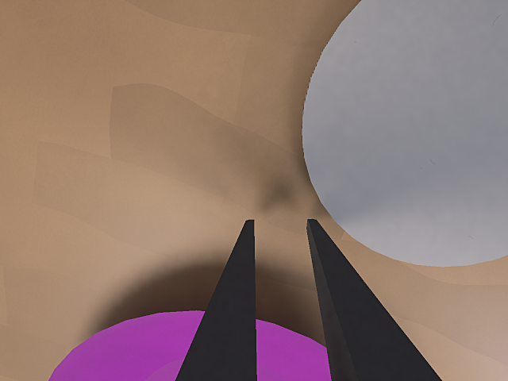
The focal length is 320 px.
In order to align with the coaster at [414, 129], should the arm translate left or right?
I'd say right.

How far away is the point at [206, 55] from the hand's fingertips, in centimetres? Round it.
Around 6 cm, I'd say.

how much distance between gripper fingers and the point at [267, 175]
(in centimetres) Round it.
2 cm away.

